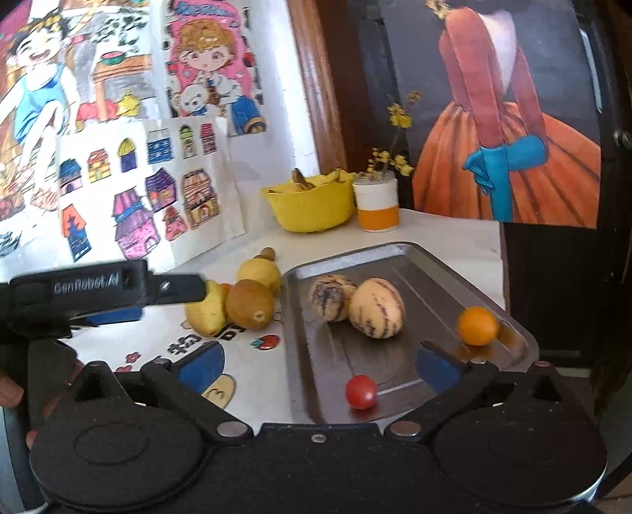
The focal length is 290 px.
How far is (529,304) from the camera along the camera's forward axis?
769 mm

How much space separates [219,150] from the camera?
0.52 metres

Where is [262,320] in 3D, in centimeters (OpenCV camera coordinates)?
(-5.9, 5.0, 30.1)

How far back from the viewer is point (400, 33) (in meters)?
0.60

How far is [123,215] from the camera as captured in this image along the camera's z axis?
37.6 centimetres

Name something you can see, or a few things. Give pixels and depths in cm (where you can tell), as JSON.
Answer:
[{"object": "brown round fruit", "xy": [249, 303], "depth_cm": 30.2}, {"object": "white desk", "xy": [446, 229], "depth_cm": 49.8}, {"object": "yellow fruit", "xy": [205, 312], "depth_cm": 30.6}, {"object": "yellow bowl", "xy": [311, 206], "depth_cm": 54.1}, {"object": "small brown fruit", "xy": [269, 253]}, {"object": "orange dress", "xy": [514, 138], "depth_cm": 60.0}]

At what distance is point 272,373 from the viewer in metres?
0.25

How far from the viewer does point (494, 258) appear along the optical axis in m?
0.37

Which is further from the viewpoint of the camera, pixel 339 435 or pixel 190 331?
pixel 190 331

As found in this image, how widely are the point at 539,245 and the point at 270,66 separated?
88.2cm

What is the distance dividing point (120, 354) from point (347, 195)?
1.564ft

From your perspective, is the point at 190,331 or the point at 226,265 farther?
the point at 226,265

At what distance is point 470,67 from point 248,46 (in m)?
0.57

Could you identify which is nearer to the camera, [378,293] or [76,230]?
[378,293]

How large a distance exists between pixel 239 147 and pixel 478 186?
2.067 feet

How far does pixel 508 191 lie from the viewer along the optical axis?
0.67 m

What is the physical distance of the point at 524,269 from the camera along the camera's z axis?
0.74 metres

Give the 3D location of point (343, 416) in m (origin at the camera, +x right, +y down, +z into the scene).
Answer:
(0.018, 0.104, 0.196)
